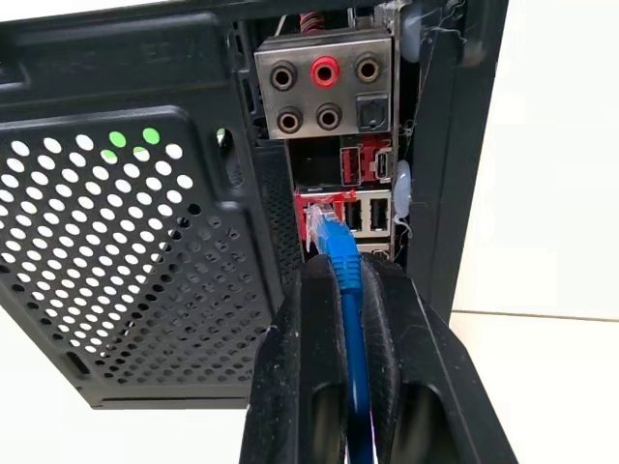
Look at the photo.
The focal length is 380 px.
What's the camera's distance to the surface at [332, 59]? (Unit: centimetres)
Looks like 10.2 cm.
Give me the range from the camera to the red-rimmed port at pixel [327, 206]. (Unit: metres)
It's roughly 0.129 m from the lens.
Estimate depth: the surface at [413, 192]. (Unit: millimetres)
The depth is 123 mm.
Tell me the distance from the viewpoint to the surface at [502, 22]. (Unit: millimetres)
Estimated at 92 mm.
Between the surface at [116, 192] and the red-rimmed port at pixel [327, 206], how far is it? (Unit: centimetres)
That's roughly 7.0 cm.
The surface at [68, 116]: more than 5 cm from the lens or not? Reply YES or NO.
YES
